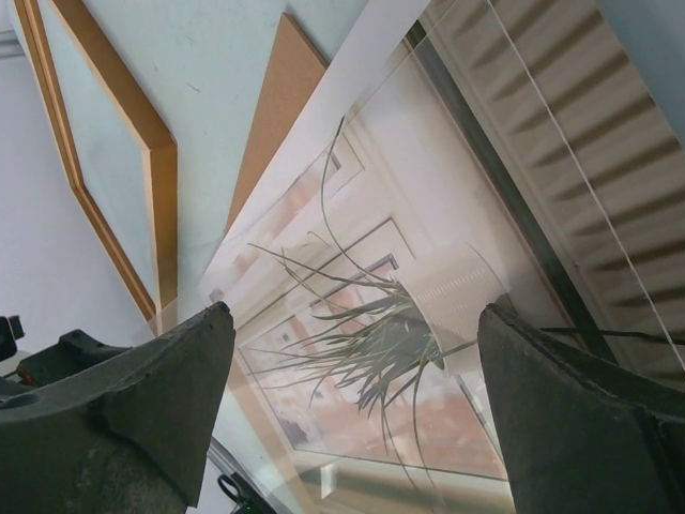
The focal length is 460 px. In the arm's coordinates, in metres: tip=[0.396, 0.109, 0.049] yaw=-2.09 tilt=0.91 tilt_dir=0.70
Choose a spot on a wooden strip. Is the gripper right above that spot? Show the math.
Wooden strip: pixel (298, 64)
Where the gripper would land: (424, 271)
Gap right in the image ≈ -0.073 m
Gap up in the image ≈ 0.059 m
Image right, in the arm's axes = (cos(yaw), sin(yaw)) = (cos(-2.09), sin(-2.09)) = (-0.496, -0.868)
Image up, in the arm's axes = (-sin(yaw), cos(yaw)) = (0.868, -0.496)
Move = gap right * image right + gap up * image up = -0.073 * (-0.496, -0.868) + 0.059 * (0.868, -0.496) = (0.087, 0.034) m
Goal = tip + move = (0.396, 0.109) + (0.087, 0.034) = (0.483, 0.143) m
Distance to move = sqrt(0.087^2 + 0.034^2) = 0.093 m
Lined up (within 0.02 m)? 0.093 >= 0.02, so no
